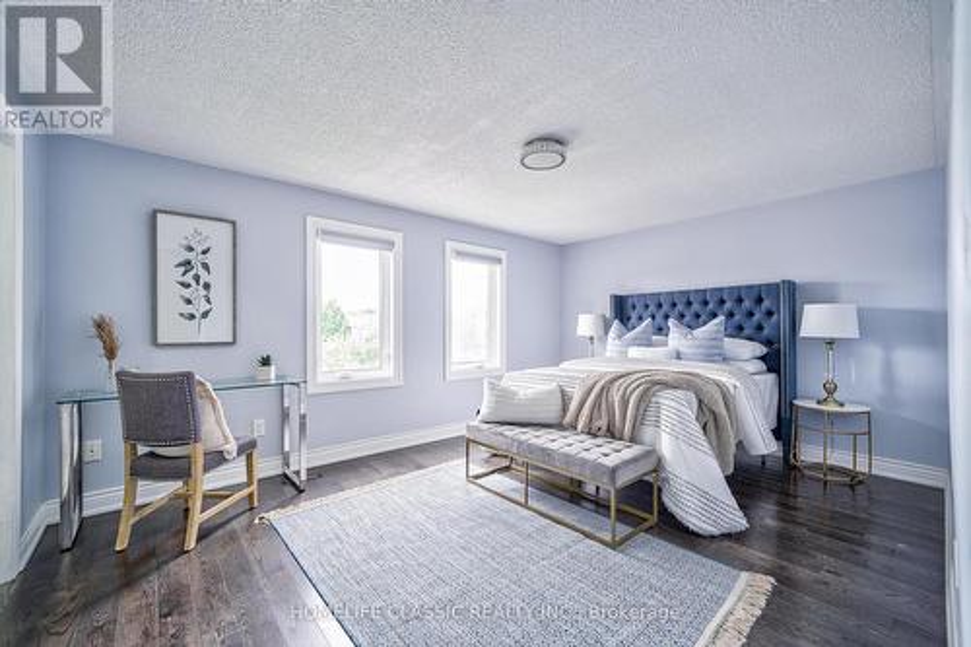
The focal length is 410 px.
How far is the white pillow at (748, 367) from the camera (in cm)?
362.1
